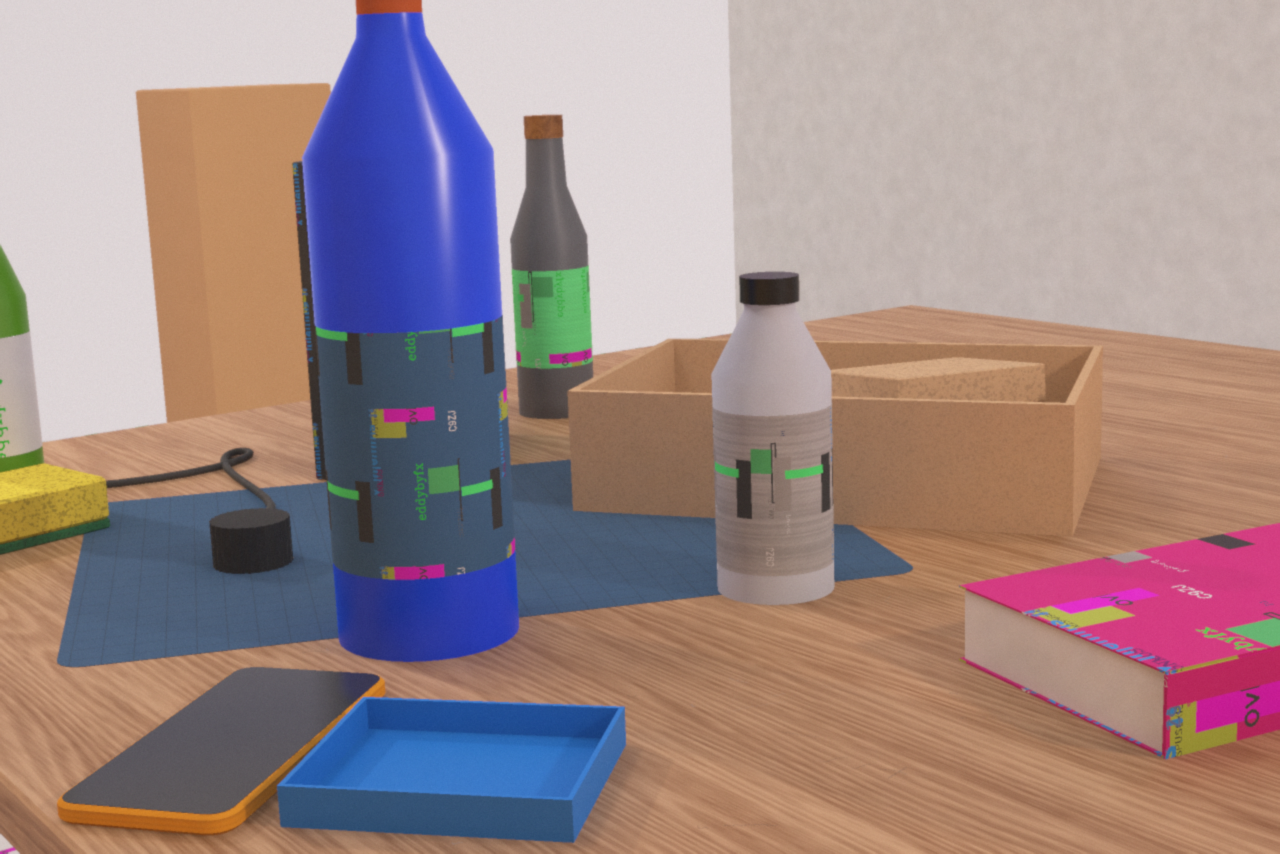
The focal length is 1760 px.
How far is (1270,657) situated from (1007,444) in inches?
12.12

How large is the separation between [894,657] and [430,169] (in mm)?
303

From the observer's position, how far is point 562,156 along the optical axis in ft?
4.41

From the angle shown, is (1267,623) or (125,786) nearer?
(125,786)

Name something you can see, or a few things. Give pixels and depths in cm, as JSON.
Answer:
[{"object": "tray", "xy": [457, 763], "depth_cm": 69.1}]

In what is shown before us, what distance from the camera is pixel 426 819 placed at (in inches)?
24.95

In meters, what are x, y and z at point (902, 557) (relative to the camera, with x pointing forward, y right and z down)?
(0.958, 0.143, 0.071)

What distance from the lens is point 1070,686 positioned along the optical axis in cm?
72.7

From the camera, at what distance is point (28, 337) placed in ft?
3.67

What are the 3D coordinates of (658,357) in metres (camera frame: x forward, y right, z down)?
(1.214, 0.013, -0.048)

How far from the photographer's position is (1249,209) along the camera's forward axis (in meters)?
4.58

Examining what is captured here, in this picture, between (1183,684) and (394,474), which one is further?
(394,474)

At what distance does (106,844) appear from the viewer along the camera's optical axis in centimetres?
63.7

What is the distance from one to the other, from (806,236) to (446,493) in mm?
5476

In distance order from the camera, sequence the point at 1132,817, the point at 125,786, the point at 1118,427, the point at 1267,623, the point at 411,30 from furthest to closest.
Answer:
the point at 1118,427
the point at 411,30
the point at 1267,623
the point at 125,786
the point at 1132,817

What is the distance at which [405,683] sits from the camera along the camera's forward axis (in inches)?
31.17

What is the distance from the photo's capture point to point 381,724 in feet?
2.39

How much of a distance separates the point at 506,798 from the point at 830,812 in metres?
0.12
